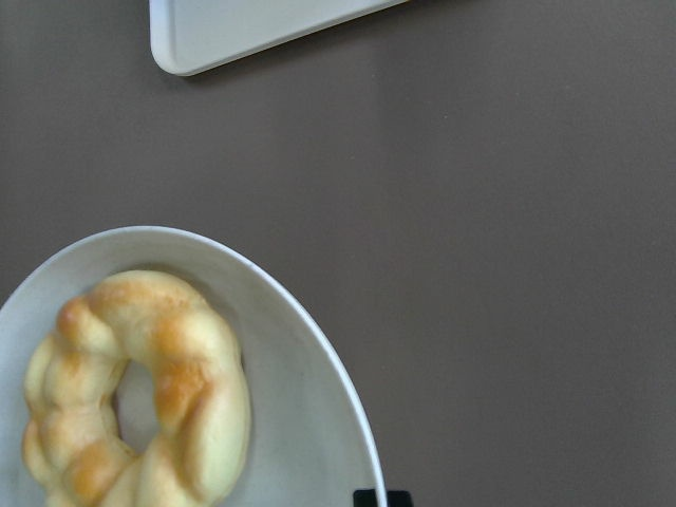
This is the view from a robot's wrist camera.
Prompt: How far does point (420,392) lie from the point of view of this shot?
Response: Roughly 11.2 inches.

Prompt: Say the depth of point (382,449).
Response: Roughly 11.4 inches.

Prompt: i need the depth for point (105,274)
Response: Roughly 7.4 inches.

Prompt: Which one is closer to the lens, point (26,167) or point (23,428), in this image?
Response: Point (23,428).

Prompt: So which is further, point (68,295) or point (284,237)?
Response: Point (284,237).

Prompt: Estimate, in the real 3D scene, the distance from point (23,428) to point (105,274).
Response: Roughly 2.8 inches.

